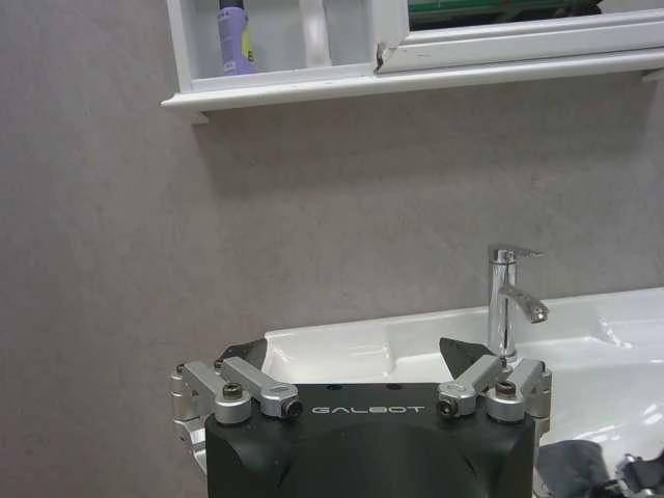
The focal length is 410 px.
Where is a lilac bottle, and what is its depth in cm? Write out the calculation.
Location: (233, 20)
Edges: (221, 38), (249, 36)
Span in the image = √((249 − 221)² + (38 − 36)²) = 28 px
Real span ≈ 3.9 cm
Distance from the camera = focal length × real span ÷ span in the image = 410 × 3.9 ÷ 28 = 57.1 cm
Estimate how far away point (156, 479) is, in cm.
76.4
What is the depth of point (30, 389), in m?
0.727
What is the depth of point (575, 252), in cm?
72.5
